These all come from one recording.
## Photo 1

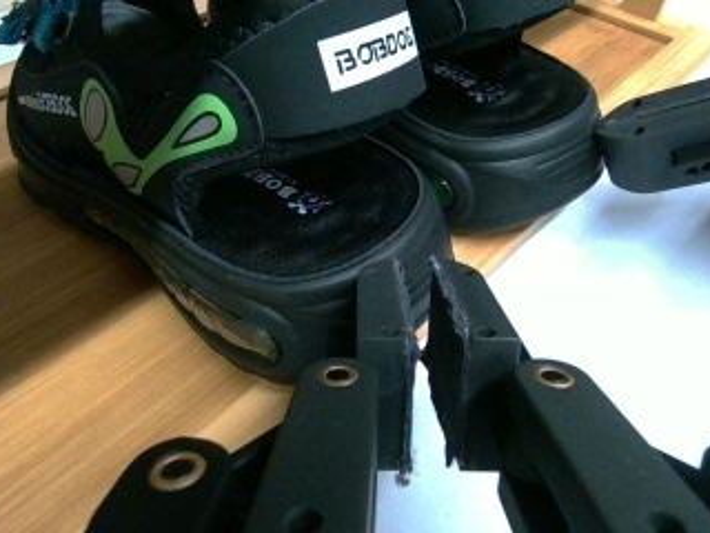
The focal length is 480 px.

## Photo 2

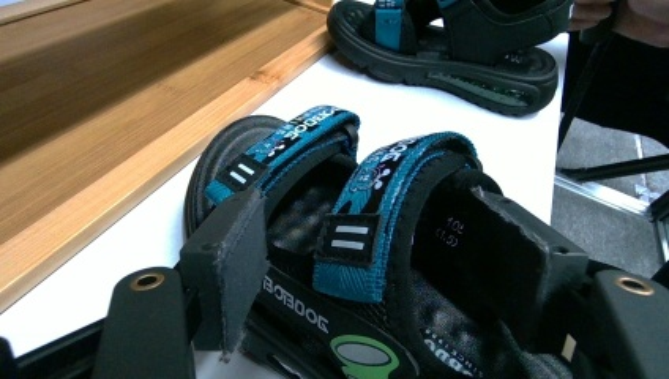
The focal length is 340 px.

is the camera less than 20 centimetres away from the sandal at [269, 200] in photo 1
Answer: Yes
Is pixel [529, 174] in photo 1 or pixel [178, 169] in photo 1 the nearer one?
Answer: pixel [178, 169] in photo 1
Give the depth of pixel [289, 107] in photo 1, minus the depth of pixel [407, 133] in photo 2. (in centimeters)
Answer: -14.4
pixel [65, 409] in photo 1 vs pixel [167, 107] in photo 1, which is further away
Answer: pixel [65, 409] in photo 1
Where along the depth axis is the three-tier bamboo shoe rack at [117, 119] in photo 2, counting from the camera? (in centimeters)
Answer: 20.8
